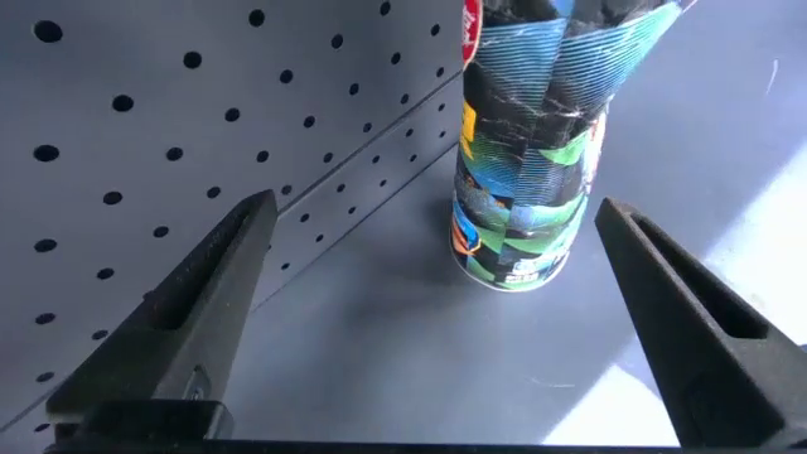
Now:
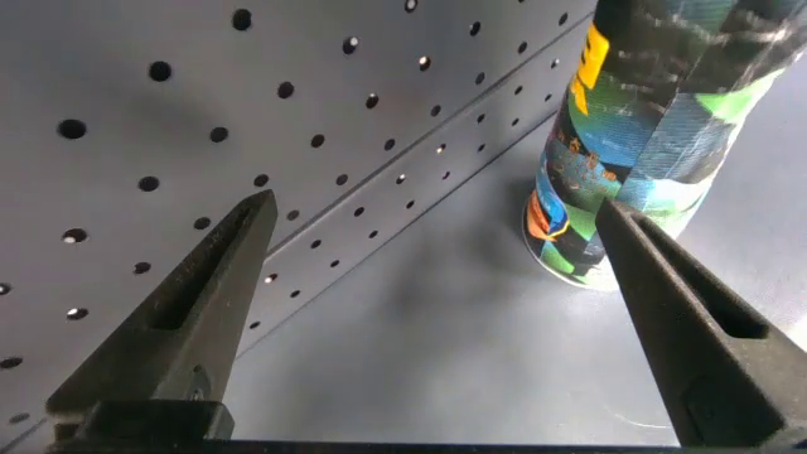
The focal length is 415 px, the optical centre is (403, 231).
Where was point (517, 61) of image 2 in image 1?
[436, 84]
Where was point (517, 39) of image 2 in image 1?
[435, 65]
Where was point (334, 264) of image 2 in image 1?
[285, 266]
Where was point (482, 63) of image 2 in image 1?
[404, 86]
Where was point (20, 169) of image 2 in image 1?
[1, 187]
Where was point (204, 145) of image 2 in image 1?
[165, 161]
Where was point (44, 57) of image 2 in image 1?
[27, 94]
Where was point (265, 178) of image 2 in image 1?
[217, 190]
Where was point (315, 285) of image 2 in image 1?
[269, 287]
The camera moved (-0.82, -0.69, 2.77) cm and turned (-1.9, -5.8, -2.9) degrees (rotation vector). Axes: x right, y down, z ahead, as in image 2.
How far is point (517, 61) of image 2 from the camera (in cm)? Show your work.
Same point in image 1: (436, 84)
Lens distortion: small
With the camera's turn undone = (436, 84) rotated by (1.9, 5.8, 2.9) degrees = (487, 69)
Disparity in x = 487 - 517 = -30 px
Pixels from centre = 487 - 403 = 84 px
Depth = (focal length · move right - pixels from centre · move ahead) / disparity = (415 · (-0.82) - 84 · 2.77) / (-30) = (-340.3 - 232.68) / (-30) = -572.98 / (-30) = 19.1 cm
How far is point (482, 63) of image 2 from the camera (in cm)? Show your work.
Same point in image 1: (404, 86)
Lens distortion: small
With the camera's turn undone = (404, 86) rotated by (1.9, 5.8, 2.9) degrees = (454, 71)
Disparity in x = 454 - 482 = -28 px
Pixels from centre = 454 - 403 = 51 px
Depth = (focal length · move right - pixels from centre · move ahead) / disparity = (415 · (-0.82) - 51 · 2.77) / (-28) = (-340.3 - 141.27) / (-28) = -481.57 / (-28) = 17.2 cm
